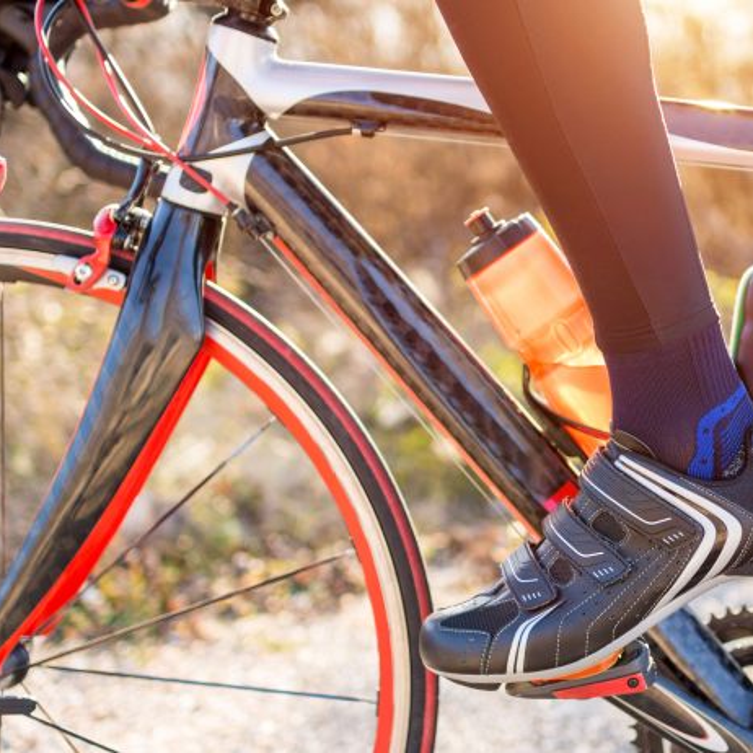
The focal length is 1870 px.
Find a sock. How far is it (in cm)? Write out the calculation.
Location: (683, 403)
Opposite edges: (607, 352), (739, 457)
Size in the image = √((739 - 607)² + (457 - 352)²) = 169 px
Actual size ≈ 11.0 cm
Depth = focal length · actual size / size in the image = 1870 · 11.0 / 169 = 121.7 cm
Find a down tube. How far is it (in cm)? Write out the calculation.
Location: (408, 338)
Opposite edges: (255, 162), (551, 501)
Size in the image = √((551 - 255)² + (501 - 162)²) = 450 px
Actual size ≈ 31.4 cm
Depth = focal length · actual size / size in the image = 1870 · 31.4 / 450 = 130.5 cm
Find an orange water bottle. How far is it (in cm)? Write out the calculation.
Location: (541, 317)
Opposite edges: (483, 209), (603, 440)
Size in the image = √((603 - 483)² + (440 - 209)²) = 260 px
Actual size ≈ 18.1 cm
Depth = focal length · actual size / size in the image = 1870 · 18.1 / 260 = 130.2 cm
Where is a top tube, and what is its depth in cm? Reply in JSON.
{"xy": [476, 123], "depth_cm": 126.9}
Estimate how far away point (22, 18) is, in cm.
126.8
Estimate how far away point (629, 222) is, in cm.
117.6
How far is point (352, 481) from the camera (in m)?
1.32
